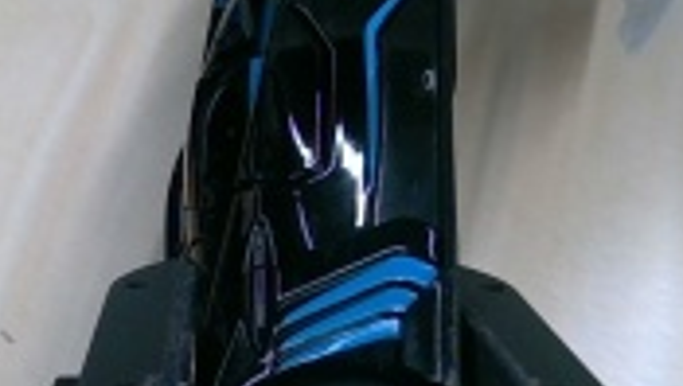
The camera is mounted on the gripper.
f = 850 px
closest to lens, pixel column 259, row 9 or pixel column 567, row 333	pixel column 259, row 9
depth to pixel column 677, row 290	15.5 centimetres
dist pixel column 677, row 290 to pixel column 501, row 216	3.2 centimetres
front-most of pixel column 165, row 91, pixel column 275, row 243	pixel column 275, row 243
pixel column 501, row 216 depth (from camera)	16.2 centimetres
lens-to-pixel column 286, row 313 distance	8.5 centimetres
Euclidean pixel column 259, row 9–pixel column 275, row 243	2.9 centimetres
